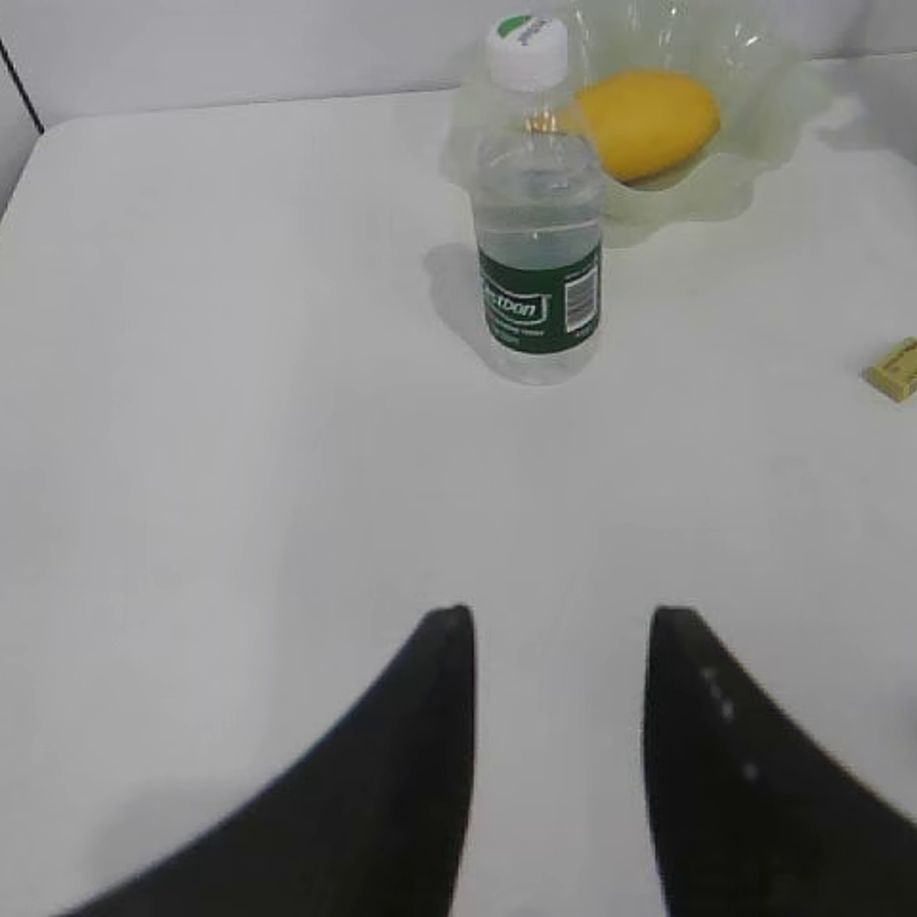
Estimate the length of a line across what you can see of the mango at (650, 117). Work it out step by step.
Physical size: about 6.3 cm
Edges: (623, 72), (679, 165)
Size in the image = sqrt((679 - 623)^2 + (165 - 72)^2) = 109 px
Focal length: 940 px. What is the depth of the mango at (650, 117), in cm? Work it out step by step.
Depth = focal length * physical size / size in the image = 940 * 6.3 / 109 = 54.3 cm
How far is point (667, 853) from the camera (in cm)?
10.4
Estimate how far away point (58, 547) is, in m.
0.41
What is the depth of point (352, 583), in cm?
39.5
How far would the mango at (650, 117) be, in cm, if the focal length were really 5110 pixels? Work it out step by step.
Depth = focal length * physical size / size in the image = 5110 * 6.3 / 109 = 295.3 cm
